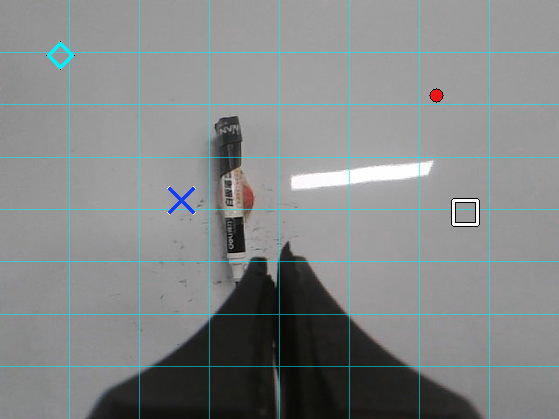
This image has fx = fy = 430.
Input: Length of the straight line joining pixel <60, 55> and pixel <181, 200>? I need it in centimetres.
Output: 15.0 centimetres
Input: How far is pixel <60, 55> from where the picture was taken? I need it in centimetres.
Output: 34.5 centimetres
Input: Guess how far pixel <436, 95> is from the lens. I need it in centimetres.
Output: 35.5 centimetres
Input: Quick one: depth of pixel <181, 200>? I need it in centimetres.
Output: 34.5 centimetres
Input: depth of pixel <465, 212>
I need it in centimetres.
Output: 35.4 centimetres
